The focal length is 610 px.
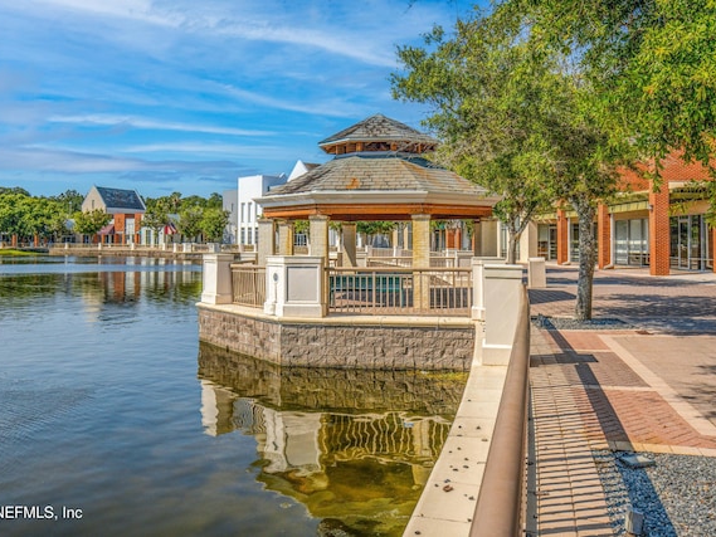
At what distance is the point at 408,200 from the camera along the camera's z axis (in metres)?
15.1

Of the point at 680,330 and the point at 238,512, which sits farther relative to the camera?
the point at 680,330

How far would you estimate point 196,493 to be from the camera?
6.61m

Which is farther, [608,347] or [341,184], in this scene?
[341,184]

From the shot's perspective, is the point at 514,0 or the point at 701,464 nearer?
the point at 701,464

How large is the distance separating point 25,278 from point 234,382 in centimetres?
3397

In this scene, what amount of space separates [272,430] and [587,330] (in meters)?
7.97

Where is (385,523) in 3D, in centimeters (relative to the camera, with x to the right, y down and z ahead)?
(27, 246, 591)

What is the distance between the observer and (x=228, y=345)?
1450 cm

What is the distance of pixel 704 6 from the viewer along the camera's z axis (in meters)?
6.33

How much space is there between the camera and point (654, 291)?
23.2m

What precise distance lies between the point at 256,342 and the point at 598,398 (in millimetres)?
7746

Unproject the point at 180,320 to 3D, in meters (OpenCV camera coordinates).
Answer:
(-6.08, 1.77, 20.90)

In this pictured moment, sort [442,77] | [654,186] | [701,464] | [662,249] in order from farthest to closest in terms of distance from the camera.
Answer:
[662,249]
[442,77]
[654,186]
[701,464]

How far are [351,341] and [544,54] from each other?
6.54 metres

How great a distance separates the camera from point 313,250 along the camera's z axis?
15934 mm

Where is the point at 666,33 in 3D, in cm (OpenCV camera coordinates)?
(306, -234, 615)

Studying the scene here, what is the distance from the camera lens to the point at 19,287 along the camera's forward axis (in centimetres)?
3277

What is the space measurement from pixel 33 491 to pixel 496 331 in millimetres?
6528

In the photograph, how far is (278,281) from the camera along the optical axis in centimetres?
1284

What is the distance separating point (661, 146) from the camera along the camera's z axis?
6821 mm

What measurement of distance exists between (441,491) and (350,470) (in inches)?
110

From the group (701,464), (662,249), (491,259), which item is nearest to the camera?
(701,464)
